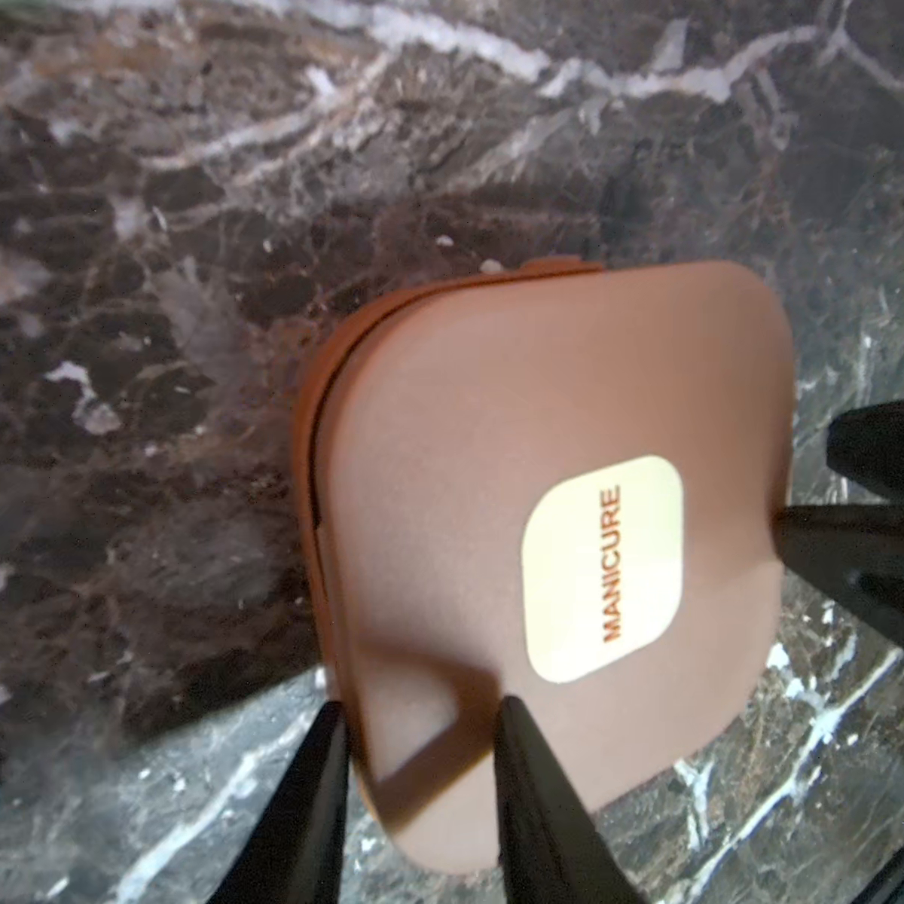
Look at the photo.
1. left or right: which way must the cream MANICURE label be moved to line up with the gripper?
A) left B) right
A)
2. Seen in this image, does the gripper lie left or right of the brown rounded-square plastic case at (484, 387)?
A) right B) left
B)
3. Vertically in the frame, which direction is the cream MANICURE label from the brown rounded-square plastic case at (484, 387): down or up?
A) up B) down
B)
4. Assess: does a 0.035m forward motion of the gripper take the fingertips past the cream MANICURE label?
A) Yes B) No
A)
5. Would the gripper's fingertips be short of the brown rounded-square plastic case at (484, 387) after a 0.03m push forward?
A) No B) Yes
A)
